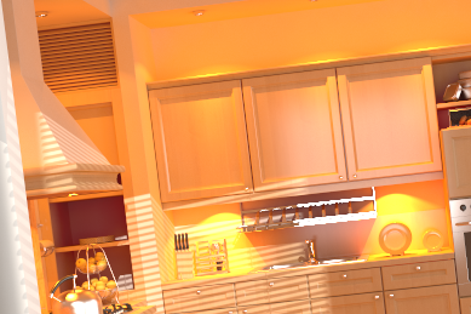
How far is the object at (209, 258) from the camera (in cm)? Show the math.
Opposite edges: (193, 258), (228, 258)
True span ≈ 22.8 cm
Span in pixels = 228 - 193 = 35 px
Focal length ≈ 1070 px
Depth = focal length · true span / span in pixels = 1070 · 22.8 / 35 = 697.0 cm
